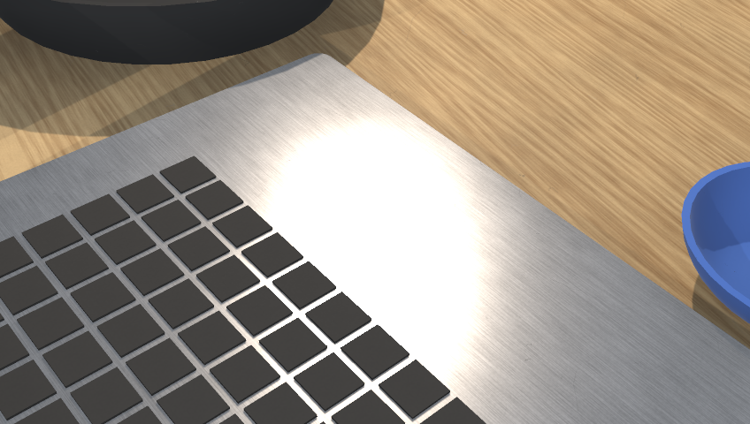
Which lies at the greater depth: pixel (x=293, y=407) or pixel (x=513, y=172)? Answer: pixel (x=513, y=172)
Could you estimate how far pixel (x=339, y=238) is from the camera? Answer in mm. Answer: about 334 millimeters
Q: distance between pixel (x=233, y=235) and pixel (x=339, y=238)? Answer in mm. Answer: about 39 millimeters
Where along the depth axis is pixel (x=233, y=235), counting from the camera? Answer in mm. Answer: about 331 millimeters
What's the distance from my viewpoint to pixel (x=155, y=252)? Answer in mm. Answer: about 323 millimeters
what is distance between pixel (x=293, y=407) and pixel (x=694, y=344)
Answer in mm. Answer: about 136 millimeters
